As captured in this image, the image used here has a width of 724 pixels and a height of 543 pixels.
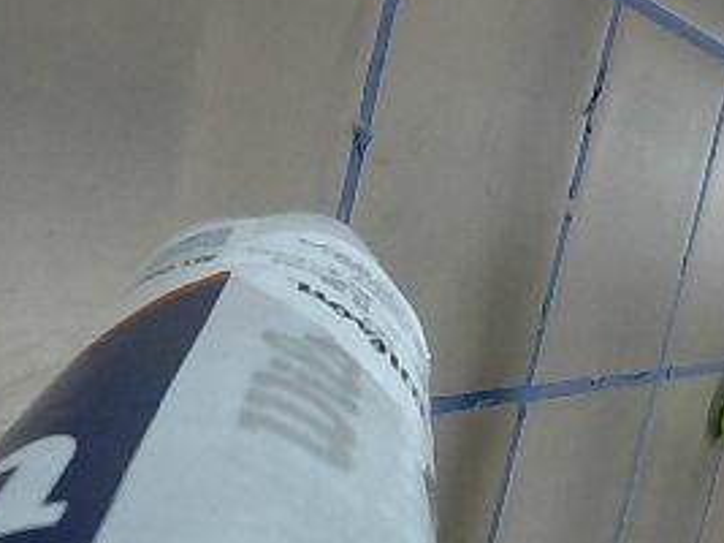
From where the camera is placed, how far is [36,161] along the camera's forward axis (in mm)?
385

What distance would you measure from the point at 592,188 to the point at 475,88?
0.175 metres

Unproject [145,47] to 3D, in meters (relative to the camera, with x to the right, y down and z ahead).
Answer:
(-0.071, -0.074, 0.413)

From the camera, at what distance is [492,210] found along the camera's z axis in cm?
65.2

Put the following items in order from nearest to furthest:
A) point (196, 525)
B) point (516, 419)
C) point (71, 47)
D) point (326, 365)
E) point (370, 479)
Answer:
point (196, 525) → point (370, 479) → point (326, 365) → point (71, 47) → point (516, 419)

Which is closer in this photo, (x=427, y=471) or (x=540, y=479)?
(x=427, y=471)

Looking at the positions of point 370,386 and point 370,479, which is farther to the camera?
point 370,386

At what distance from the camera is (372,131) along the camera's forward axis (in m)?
0.539

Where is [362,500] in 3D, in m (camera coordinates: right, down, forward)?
(0.000, 0.030, 0.164)

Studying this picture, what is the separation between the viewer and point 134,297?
9.00 inches

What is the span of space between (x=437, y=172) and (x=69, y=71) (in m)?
0.244

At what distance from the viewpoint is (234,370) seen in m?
0.181

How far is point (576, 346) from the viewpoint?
79.4 centimetres

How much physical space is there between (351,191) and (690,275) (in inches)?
19.19

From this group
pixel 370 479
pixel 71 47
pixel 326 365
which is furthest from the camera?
pixel 71 47

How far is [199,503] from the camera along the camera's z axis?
145mm

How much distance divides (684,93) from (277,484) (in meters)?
0.740

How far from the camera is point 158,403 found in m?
0.168

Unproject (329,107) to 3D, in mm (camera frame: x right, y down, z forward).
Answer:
(-13, -66, 508)

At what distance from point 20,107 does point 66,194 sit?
0.117ft

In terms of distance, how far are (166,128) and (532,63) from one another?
274mm

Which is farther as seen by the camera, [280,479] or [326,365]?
[326,365]

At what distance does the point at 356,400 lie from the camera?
0.623ft
